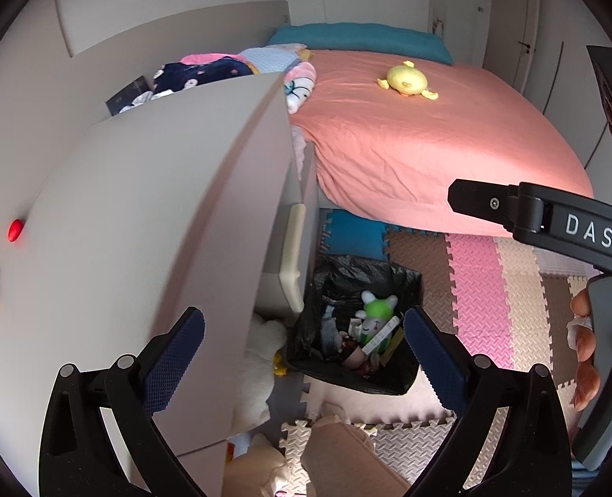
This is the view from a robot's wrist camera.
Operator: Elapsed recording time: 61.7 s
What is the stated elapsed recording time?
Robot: 61.7 seconds
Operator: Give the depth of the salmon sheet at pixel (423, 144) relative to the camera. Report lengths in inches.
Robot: about 26.3 inches
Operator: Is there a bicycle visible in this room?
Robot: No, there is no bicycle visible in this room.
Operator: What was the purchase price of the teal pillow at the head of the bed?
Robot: The purchase price of the pillow cannot be determined from the photo.
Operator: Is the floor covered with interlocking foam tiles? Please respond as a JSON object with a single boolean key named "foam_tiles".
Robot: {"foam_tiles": true}
